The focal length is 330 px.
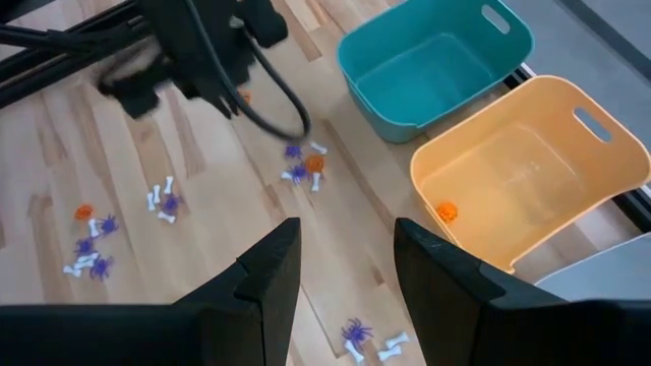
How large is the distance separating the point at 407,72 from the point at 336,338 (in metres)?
0.352

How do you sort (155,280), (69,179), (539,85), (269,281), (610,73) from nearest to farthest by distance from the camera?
(269,281) → (539,85) → (155,280) → (69,179) → (610,73)

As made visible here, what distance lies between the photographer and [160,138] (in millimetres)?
476

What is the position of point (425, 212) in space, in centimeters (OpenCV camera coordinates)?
(12.2, 3.8, 39.1)

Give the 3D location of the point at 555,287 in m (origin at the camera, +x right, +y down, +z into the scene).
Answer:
(0.247, 0.113, 0.345)

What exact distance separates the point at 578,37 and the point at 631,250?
58.85 inches

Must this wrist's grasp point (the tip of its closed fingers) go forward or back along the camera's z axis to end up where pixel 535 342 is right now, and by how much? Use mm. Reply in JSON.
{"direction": "back", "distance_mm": 61}

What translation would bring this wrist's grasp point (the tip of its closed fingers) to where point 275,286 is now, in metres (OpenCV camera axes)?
(-0.020, 0.003, -0.043)

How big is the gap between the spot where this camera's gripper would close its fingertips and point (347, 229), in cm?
29.3

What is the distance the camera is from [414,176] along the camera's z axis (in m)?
0.348

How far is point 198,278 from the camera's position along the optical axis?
0.400 meters

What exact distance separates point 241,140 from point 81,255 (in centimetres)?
25.7

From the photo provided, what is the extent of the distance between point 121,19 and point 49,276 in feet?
1.361

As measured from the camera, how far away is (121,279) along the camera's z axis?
0.412 m

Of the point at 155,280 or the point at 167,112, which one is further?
the point at 167,112

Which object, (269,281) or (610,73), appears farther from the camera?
(610,73)

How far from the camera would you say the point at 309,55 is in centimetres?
49.2

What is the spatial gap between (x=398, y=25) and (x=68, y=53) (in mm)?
510

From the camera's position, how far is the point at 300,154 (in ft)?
1.440

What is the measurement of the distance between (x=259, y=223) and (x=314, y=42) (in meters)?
0.285

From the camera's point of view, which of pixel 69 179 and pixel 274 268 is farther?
pixel 69 179

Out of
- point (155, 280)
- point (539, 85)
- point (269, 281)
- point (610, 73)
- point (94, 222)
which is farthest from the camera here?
point (610, 73)

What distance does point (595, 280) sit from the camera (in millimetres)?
343

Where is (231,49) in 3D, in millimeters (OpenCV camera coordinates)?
(-75, -109, 272)

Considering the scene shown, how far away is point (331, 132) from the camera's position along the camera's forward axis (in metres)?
0.444

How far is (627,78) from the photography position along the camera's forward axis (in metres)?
1.319

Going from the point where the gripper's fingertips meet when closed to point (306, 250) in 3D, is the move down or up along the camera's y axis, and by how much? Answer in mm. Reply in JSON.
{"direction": "down", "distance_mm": 65}
